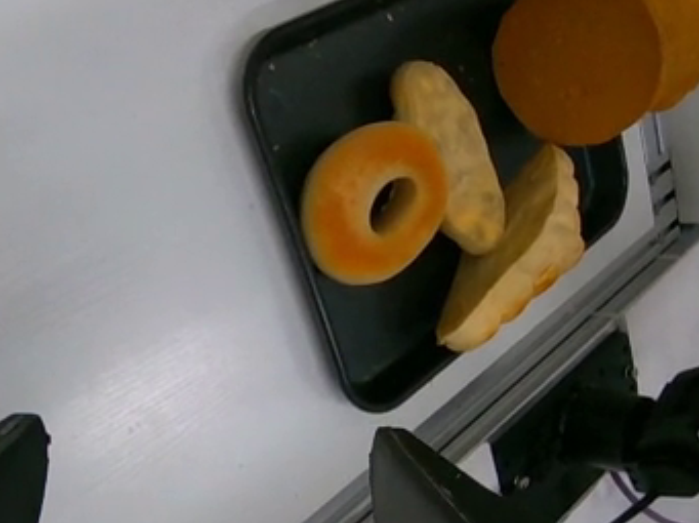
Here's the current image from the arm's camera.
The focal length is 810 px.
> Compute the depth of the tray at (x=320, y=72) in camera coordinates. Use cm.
47.6 cm
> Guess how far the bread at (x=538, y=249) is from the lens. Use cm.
50.8 cm
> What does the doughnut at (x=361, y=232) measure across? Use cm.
9.7 cm
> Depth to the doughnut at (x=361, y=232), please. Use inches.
18.0 in
